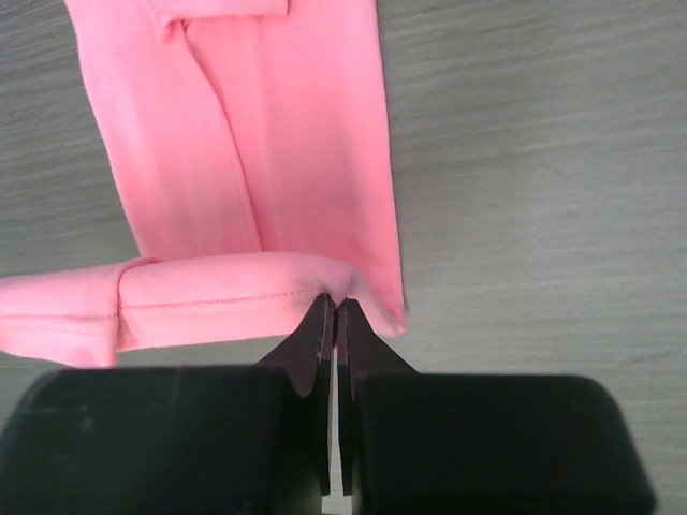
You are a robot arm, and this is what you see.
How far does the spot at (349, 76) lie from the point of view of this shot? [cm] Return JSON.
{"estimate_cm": 25.7}
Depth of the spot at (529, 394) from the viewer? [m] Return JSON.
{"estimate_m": 0.033}
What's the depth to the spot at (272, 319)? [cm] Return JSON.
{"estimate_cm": 15.5}
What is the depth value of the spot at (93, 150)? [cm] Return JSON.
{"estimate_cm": 31.4}
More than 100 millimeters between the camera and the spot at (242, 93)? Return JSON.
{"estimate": true}
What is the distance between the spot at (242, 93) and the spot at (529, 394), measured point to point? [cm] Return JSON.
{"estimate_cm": 28.3}
